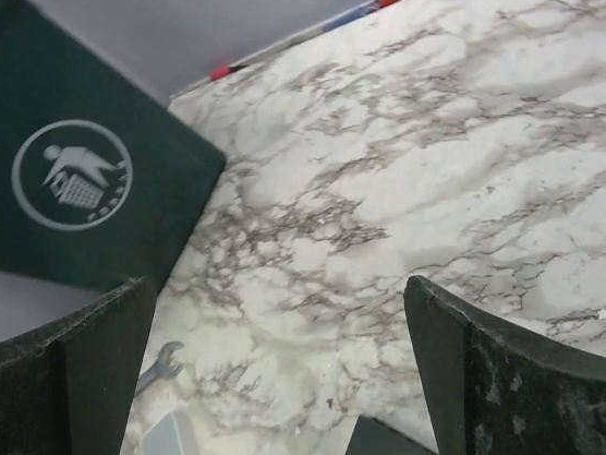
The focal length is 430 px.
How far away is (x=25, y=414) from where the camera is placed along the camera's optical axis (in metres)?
0.078

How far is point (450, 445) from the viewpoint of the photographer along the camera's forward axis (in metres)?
0.108

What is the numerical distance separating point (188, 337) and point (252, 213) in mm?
187

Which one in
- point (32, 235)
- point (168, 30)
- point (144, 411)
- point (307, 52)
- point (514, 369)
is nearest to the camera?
point (514, 369)

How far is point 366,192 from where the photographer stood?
46.9 centimetres

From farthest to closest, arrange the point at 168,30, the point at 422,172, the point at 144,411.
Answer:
the point at 168,30
the point at 144,411
the point at 422,172

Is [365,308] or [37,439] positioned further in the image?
[365,308]

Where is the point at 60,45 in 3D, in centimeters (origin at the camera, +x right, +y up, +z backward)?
(-26.4, 19.8, -45.6)

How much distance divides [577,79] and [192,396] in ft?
1.714

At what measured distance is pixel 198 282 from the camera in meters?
0.593

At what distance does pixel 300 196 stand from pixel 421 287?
406 millimetres

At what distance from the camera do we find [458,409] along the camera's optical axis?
10.2cm

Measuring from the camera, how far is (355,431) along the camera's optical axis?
1.143ft

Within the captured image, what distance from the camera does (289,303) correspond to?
47.6 cm

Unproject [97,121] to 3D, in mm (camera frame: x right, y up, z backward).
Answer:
(-244, 125, -500)

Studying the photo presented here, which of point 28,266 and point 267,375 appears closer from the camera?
point 267,375

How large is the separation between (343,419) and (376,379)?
0.158 ft

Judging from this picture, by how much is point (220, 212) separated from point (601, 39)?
0.475 meters

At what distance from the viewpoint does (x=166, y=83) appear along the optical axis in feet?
2.886

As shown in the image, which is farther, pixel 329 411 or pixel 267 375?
pixel 267 375

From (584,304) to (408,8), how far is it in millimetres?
413

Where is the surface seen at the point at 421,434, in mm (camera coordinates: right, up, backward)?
(95, -166, -340)

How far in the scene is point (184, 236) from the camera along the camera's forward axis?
0.636 m
